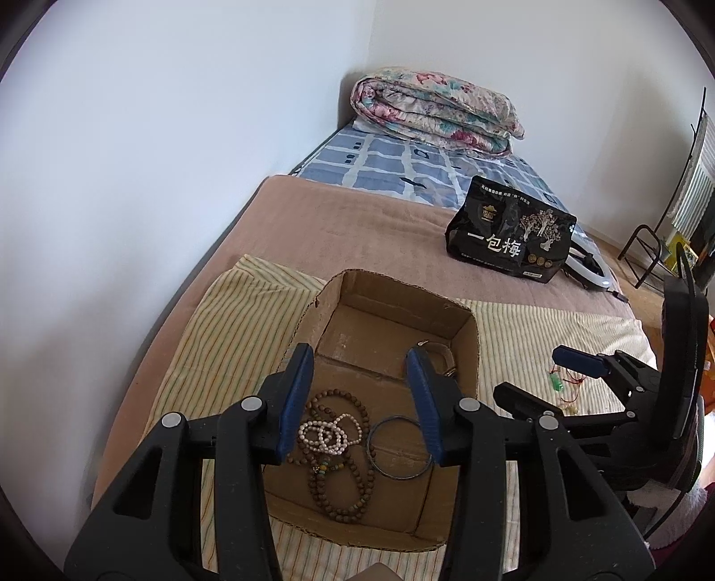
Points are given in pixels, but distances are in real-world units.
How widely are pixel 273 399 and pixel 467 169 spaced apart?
3.331 feet

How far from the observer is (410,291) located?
0.31m

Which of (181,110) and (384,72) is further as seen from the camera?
(384,72)

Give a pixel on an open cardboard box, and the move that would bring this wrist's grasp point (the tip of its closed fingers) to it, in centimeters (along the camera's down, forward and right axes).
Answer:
(469, 333), offset (2.3, 15.7, 12.4)

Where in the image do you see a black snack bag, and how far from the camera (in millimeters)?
[510,228], 420 millimeters

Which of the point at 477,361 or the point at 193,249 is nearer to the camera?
the point at 477,361

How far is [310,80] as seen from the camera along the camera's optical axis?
1.925 ft

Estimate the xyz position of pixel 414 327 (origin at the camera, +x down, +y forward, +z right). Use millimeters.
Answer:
(57, 337, 69)

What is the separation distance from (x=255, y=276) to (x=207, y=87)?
28.1cm

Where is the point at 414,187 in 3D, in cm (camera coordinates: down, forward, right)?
(-24.1, 66.7, 14.2)

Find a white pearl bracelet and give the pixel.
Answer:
(329, 434)

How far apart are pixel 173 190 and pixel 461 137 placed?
1078 mm

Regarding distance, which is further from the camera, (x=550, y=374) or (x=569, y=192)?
(x=569, y=192)

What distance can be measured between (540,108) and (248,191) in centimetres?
164.9

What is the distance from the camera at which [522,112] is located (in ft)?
3.82

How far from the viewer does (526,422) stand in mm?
66

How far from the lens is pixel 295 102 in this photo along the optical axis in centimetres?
55.7

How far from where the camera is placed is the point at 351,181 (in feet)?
2.14

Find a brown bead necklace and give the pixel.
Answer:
(344, 487)

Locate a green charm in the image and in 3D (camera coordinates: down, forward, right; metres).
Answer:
(556,381), at (0.144, 0.303, 0.285)

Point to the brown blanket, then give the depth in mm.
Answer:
(349,228), 478 mm

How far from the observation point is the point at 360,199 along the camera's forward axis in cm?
55.3

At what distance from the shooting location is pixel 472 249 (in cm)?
44.9
